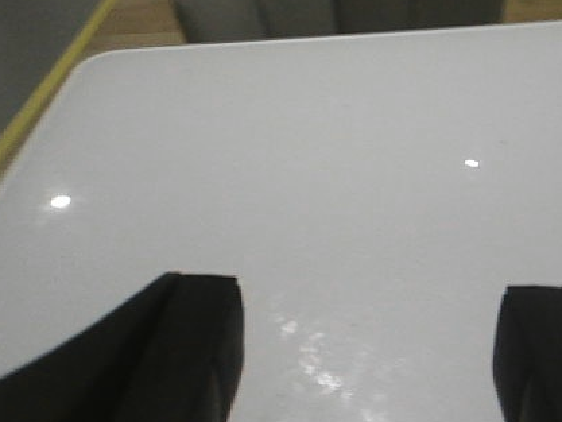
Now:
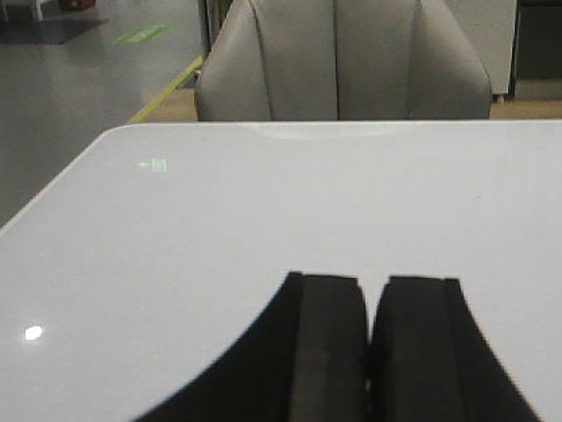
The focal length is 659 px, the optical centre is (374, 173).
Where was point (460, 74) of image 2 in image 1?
out of view
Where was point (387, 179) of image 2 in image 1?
[395, 121]
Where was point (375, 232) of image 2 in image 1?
[386, 200]
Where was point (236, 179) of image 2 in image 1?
[226, 128]
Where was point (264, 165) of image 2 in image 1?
[257, 105]
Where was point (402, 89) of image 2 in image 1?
out of view
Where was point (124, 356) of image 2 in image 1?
hidden
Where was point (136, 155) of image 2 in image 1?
[113, 97]
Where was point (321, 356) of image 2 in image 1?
on the gripper
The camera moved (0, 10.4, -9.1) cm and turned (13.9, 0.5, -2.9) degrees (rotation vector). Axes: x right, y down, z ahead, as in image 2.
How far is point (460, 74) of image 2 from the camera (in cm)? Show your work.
In image 1: out of view, so can't triangulate
Depth by eye: about 112.4 cm
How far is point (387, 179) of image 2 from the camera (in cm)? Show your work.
In image 1: (395, 121)
Lens distortion: small
Corrected for the turn = (395, 121) rotated by (-13.9, -0.5, 2.9) degrees = (388, 283)
Shift in y = 283 - 179 = 104 px
Pixels from centre = 283 - 173 = 110 px
Depth = (focal length * move down - pixels from centre * move ahead) / shift = (659 * 10.4 - 110 * (-9.1)) / 104 = (6853.6 - (-1001)) / 104 = 7854.6 / 104 = 75.5 cm
